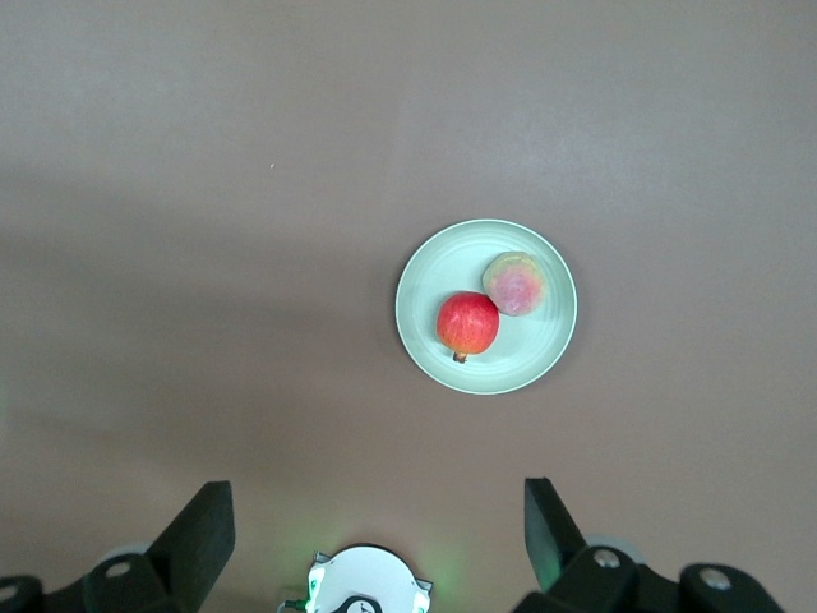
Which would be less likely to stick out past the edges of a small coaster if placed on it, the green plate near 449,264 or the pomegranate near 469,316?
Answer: the pomegranate
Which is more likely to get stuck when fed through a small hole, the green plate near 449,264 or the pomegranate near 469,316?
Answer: the green plate
